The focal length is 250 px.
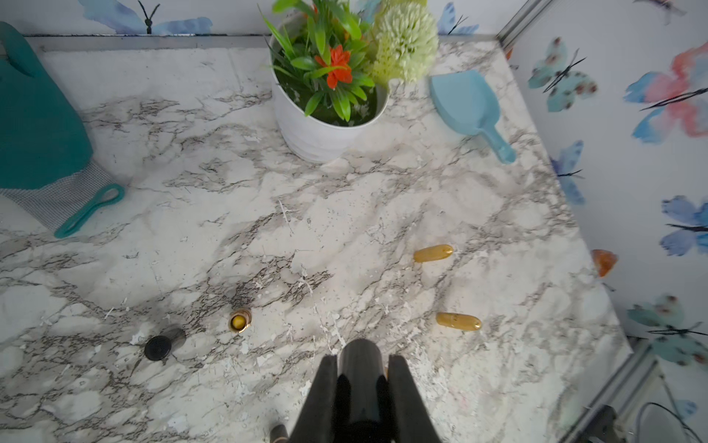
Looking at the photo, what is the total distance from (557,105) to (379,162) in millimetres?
485

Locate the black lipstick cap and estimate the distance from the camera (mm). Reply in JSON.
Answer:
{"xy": [359, 369], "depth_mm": 86}

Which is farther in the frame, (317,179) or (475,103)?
(475,103)

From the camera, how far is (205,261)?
0.924 feet

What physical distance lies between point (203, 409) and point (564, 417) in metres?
0.555

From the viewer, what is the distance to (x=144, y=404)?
239mm

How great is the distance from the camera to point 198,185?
29.5 cm

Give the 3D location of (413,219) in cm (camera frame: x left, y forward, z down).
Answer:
(-9.0, 39.5, -1.0)

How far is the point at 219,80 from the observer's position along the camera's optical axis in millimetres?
333

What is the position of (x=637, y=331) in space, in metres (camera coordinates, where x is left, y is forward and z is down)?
(-0.640, 0.565, 0.225)

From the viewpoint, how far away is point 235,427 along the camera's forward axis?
260 millimetres

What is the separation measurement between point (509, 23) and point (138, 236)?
31.16 inches

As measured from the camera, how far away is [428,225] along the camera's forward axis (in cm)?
40.3

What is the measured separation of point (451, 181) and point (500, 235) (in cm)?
13.3

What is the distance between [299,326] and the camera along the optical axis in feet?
0.993

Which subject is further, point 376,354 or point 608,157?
point 608,157

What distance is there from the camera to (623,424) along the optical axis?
46.3 cm

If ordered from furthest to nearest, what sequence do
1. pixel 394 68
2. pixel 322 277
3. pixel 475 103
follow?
pixel 475 103 → pixel 322 277 → pixel 394 68
